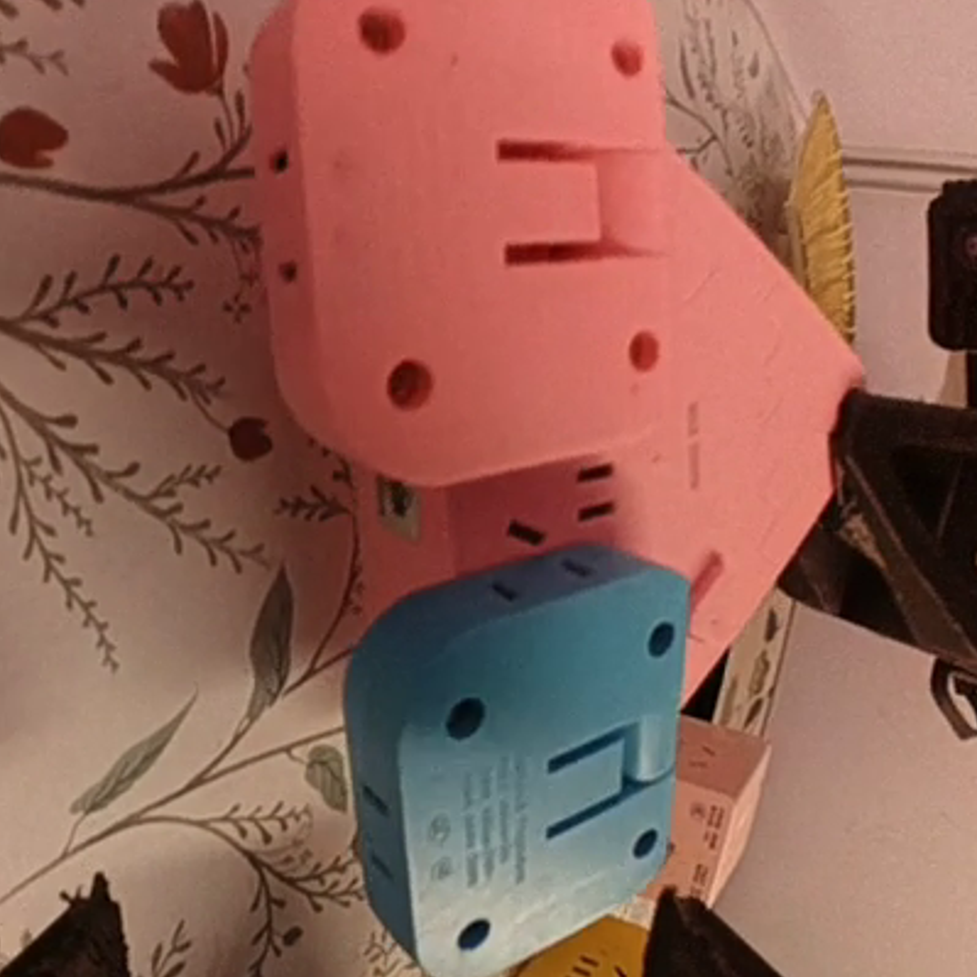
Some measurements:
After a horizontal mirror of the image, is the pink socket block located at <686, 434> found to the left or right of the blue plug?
Left.

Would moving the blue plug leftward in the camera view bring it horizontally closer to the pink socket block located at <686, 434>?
No.

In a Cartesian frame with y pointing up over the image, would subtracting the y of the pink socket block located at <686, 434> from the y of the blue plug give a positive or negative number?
Negative.

